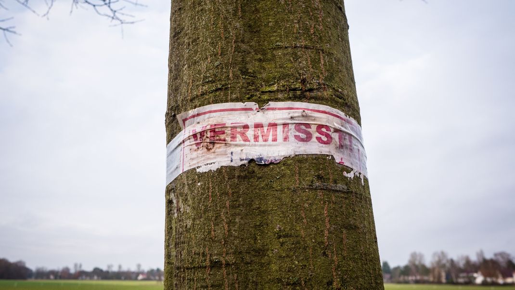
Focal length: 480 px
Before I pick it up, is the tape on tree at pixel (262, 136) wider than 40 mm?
Yes.
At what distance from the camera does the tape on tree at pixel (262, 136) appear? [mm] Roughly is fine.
660 mm.
